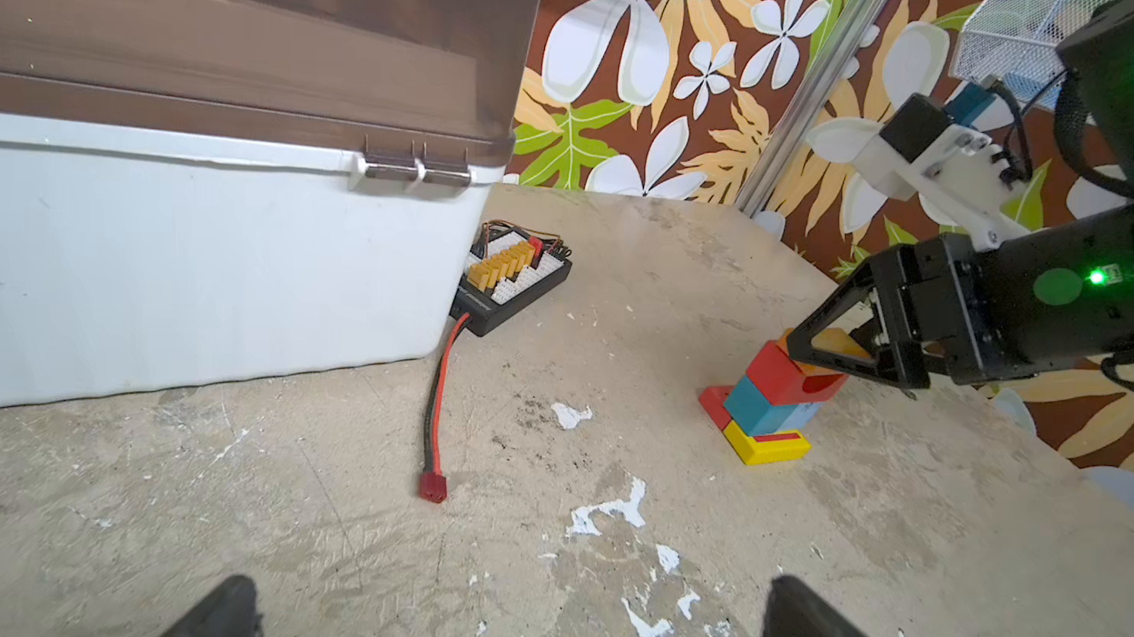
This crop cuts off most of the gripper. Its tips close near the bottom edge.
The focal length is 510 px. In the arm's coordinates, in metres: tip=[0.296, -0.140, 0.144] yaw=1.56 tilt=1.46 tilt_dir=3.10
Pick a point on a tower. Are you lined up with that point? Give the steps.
Tower: pixel (769, 403)
Spot straight below the gripper: below the picture
Offset right in the picture ≈ 0.211 m
Offset up in the picture ≈ 0.205 m
Picture right, in the arm's axes = (cos(yaw), sin(yaw)) = (cos(1.56), sin(1.56)) = (0.011, 1.000)
Picture up, in the arm's axes = (-sin(yaw), cos(yaw)) = (-1.000, 0.011)
Move = offset right × picture right + offset up × picture up = 0.211 × (0.011, 1.000) + 0.205 × (-1.000, 0.011) = (-0.203, 0.213) m
Goal = tip + move = (0.296, -0.140) + (-0.203, 0.213) = (0.093, 0.073) m
Distance to move = √((-0.203)² + 0.213²) = 0.294 m
Lined up (within 0.02 m)? 0.294 ≥ 0.02, so no
